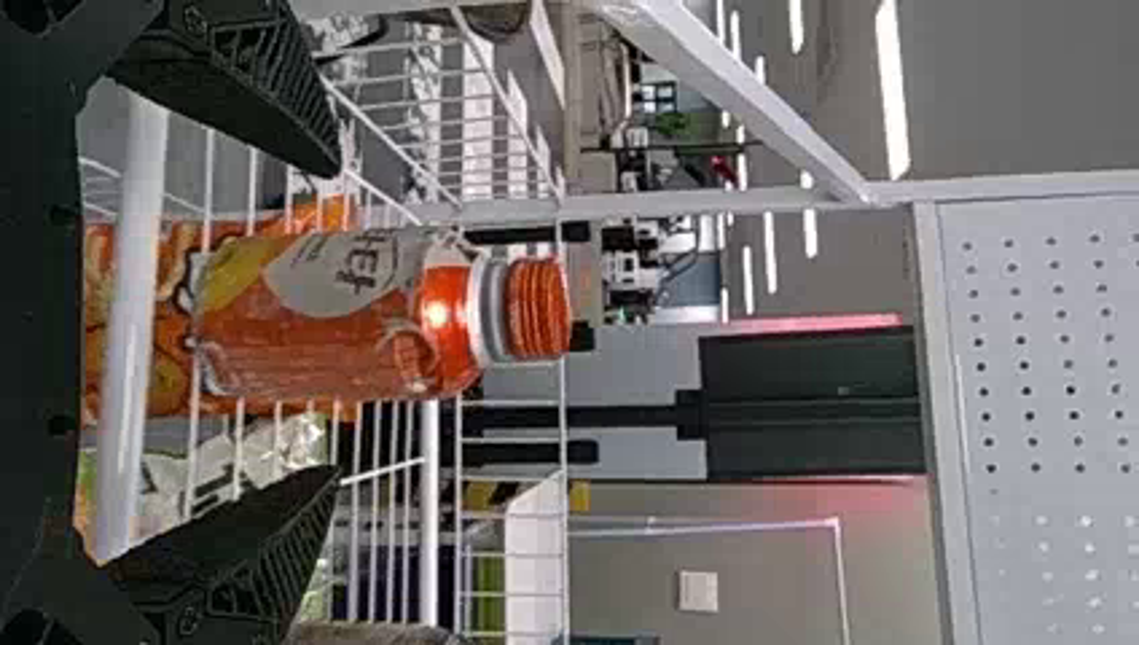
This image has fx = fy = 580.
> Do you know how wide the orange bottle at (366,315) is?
5.9 cm
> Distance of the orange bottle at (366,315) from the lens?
19.1 cm
